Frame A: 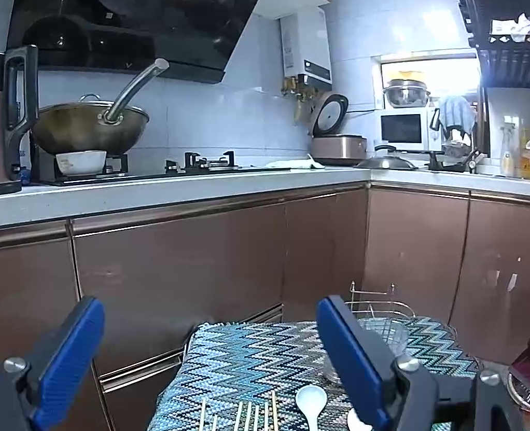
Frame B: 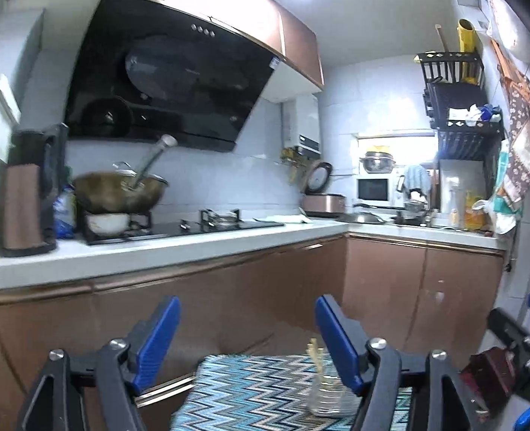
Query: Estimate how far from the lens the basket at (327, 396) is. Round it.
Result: around 33cm
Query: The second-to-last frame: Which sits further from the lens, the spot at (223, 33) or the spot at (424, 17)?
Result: the spot at (424, 17)
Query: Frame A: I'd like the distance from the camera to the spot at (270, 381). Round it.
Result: around 51cm
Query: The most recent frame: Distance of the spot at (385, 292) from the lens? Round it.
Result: around 104cm
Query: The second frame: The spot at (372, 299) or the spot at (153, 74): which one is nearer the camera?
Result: the spot at (153, 74)
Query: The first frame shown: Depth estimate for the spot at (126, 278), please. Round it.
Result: around 55cm
